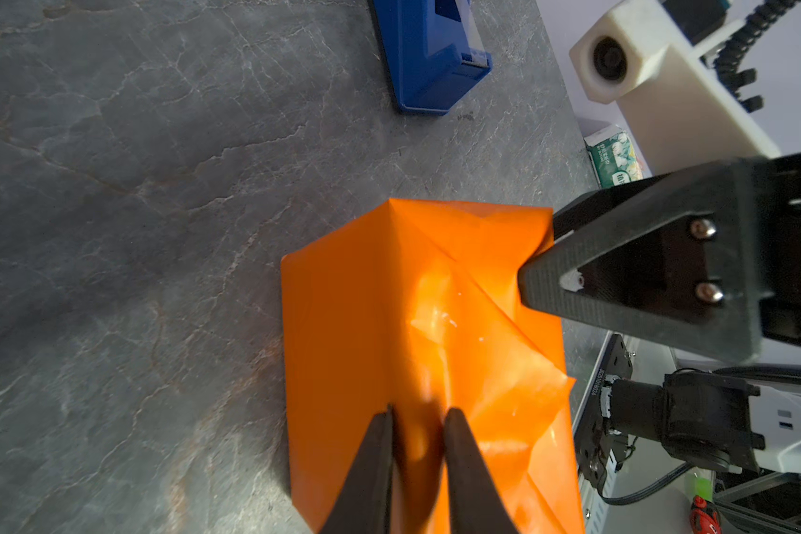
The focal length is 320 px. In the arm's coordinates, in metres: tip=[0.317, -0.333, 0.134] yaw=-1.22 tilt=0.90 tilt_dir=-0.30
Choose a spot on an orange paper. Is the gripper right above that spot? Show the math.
Orange paper: at (412, 329)
Going straight down, the gripper lands at: (364, 416)
Error right in the image ≈ -0.006 m (measured in the arm's xy plane; from this camera angle, the point appears right of the landing spot)
Error up in the image ≈ 0.028 m
Image right, in the arm's axes = (cos(yaw), sin(yaw)) = (cos(-1.22), sin(-1.22)) = (0.344, -0.939)
Image up, in the arm's axes = (-sin(yaw), cos(yaw)) = (0.939, 0.344)
Move = error right × image right + error up × image up = -0.006 × (0.344, -0.939) + 0.028 × (0.939, 0.344) = (0.024, 0.015) m
Goal = tip + move = (0.317, -0.333) + (0.024, 0.015) = (0.341, -0.318) m
Distance to move = √(0.024² + 0.015²) = 0.028 m
Lined up (within 0.02 m)? 0.028 ≥ 0.02, so no
